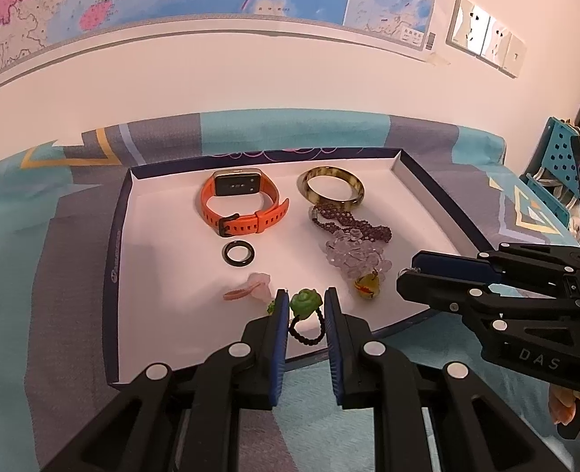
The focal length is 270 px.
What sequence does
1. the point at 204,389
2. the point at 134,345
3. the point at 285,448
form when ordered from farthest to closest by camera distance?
the point at 134,345 → the point at 285,448 → the point at 204,389

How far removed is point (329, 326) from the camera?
0.312 feet

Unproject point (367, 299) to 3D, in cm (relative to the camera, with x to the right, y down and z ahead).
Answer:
(5.5, 4.6, 18.6)

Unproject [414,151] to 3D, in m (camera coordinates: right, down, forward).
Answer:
(0.198, -0.135, 0.389)

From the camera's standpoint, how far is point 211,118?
272mm

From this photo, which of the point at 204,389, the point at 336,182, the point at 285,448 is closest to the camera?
the point at 204,389

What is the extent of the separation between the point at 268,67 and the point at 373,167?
6.62 inches

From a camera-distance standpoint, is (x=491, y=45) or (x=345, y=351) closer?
(x=345, y=351)

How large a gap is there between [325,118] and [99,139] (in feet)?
0.886

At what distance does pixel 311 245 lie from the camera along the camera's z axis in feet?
0.705

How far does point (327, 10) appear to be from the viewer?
22.8 cm

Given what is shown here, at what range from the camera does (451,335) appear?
17.1cm

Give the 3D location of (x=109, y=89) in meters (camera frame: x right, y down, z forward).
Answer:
(-0.198, -0.155, 0.215)

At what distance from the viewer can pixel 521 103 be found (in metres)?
0.410

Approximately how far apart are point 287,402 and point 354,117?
32.8cm

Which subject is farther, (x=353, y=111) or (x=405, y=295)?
(x=353, y=111)

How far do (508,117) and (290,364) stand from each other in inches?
26.22

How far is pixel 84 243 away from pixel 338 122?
1.022 ft

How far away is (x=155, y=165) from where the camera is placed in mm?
220

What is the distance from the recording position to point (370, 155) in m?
0.288

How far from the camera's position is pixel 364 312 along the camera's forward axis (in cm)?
17.9

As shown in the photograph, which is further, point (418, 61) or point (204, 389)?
point (418, 61)

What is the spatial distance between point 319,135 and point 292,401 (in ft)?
0.951
